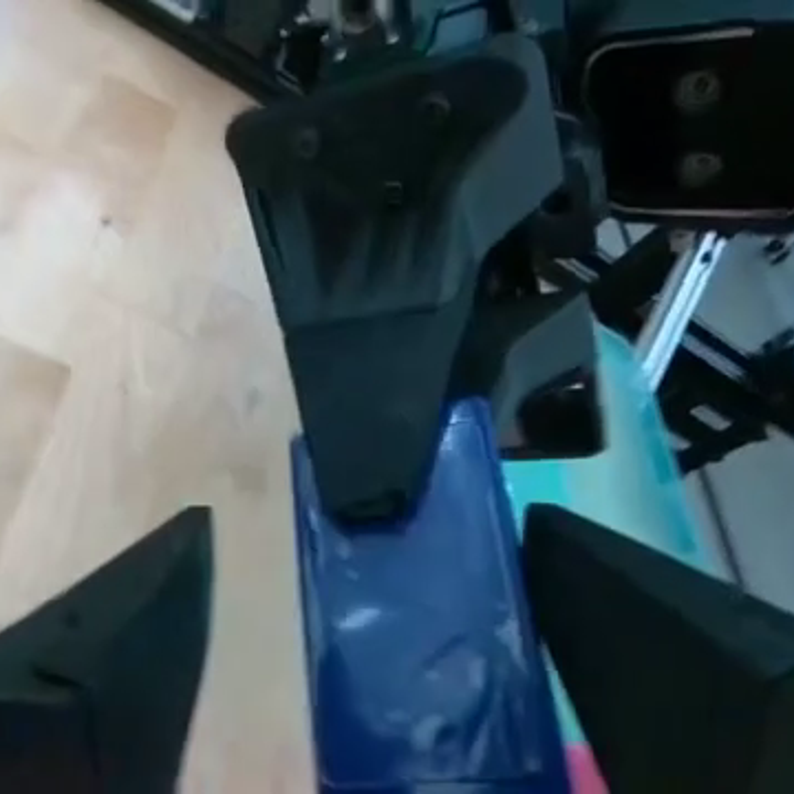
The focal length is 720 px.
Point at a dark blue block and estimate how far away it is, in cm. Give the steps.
Location: (428, 680)
Edges: (305, 638), (523, 595)
Apparent size = sqrt((523 - 305)^2 + (638 - 595)^2) = 222 px
True size ≈ 3.2 cm
Depth = focal length * true size / apparent size = 720 * 3.2 / 222 = 10.4 cm
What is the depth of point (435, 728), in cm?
9.7
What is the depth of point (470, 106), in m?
0.118
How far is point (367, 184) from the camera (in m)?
0.129
